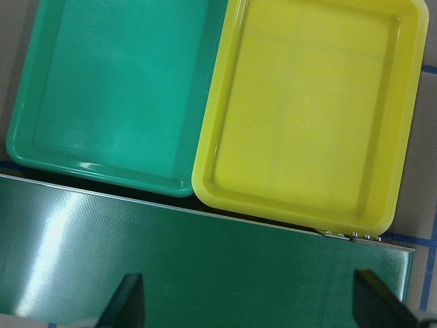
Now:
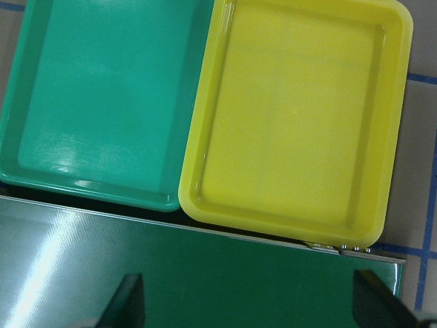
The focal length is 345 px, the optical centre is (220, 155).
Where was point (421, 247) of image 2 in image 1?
[429, 238]
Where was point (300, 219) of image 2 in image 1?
[311, 207]
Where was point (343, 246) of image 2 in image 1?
[354, 234]
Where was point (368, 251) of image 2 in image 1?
[378, 239]
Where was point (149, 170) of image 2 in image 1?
[162, 156]
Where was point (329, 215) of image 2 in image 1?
[339, 204]
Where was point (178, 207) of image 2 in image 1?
[191, 193]
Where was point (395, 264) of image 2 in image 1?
[405, 252]
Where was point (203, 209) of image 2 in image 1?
[216, 196]
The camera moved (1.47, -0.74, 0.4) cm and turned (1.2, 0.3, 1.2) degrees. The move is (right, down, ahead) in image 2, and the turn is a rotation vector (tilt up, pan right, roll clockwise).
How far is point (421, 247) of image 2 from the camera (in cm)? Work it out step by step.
In image 1: (429, 238)
Lens distortion: small
Corrected for the turn = (429, 238) rotated by (-1.2, -0.3, -1.2) degrees = (429, 241)
Shift in x = 429 - 421 = 8 px, too small to triangulate
Depth by eye ≈ 46.2 cm
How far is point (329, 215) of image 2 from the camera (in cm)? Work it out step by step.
In image 1: (339, 204)
Lens distortion: small
Corrected for the turn = (339, 204) rotated by (-1.2, -0.3, -1.2) degrees = (338, 209)
Shift in x = 338 - 329 = 9 px, too small to triangulate
Depth by eye ≈ 45.7 cm
